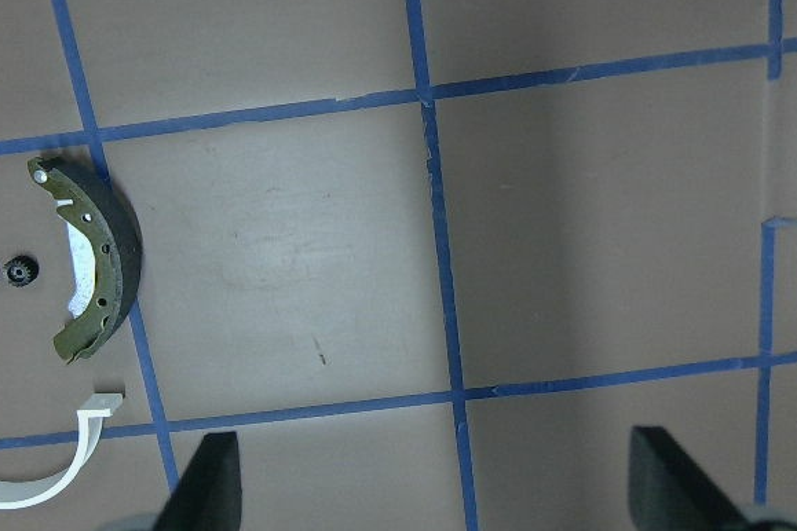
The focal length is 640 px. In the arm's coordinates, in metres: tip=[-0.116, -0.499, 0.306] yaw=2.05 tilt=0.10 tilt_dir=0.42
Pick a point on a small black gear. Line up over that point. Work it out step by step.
Small black gear: pixel (21, 270)
Where the gripper would land: (403, 203)
Error right in the image ≈ -0.287 m
Error up in the image ≈ -0.046 m
Image right, in the arm's axes = (cos(yaw), sin(yaw)) = (cos(2.05), sin(2.05)) = (-0.461, 0.887)
Image up, in the arm's axes = (-sin(yaw), cos(yaw)) = (-0.887, -0.461)
Move = error right × image right + error up × image up = -0.287 × (-0.461, 0.887) + (-0.046) × (-0.887, -0.461) = (0.173, -0.233) m
Goal = tip + move = (-0.116, -0.499) + (0.173, -0.233) = (0.057, -0.732) m
Distance to move = √(0.173² + (-0.233)²) = 0.290 m
Already lined up (within 0.02 m)? 0.290 ≥ 0.02, so no
